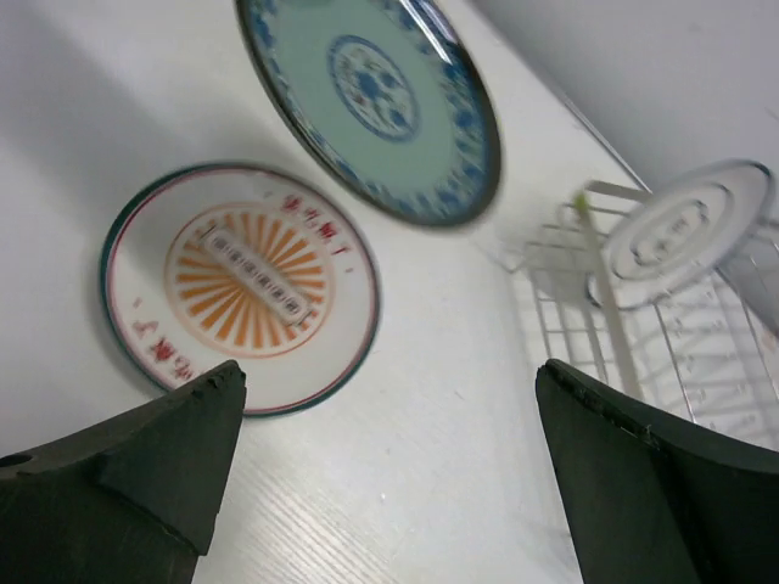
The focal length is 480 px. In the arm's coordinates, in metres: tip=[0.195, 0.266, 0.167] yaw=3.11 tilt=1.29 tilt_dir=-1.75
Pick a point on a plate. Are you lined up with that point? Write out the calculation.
Plate: at (231, 262)
Going straight down, the gripper lands at: (262, 438)
Gap right in the image ≈ -0.035 m
Gap up in the image ≈ 0.112 m
Image right, in the arm's axes = (cos(yaw), sin(yaw)) = (cos(3.11), sin(3.11)) = (-1.000, 0.032)
Image up, in the arm's axes = (-sin(yaw), cos(yaw)) = (-0.032, -1.000)
Move = gap right × image right + gap up × image up = -0.035 × (-1.000, 0.032) + 0.112 × (-0.032, -1.000) = (0.031, -0.113) m
New position = tip + move = (0.195, 0.266) + (0.031, -0.113) = (0.226, 0.153) m
Length of the move = √(0.031² + (-0.113)²) = 0.117 m
Lined up (within 0.02 m)? 0.117 ≥ 0.02, so no
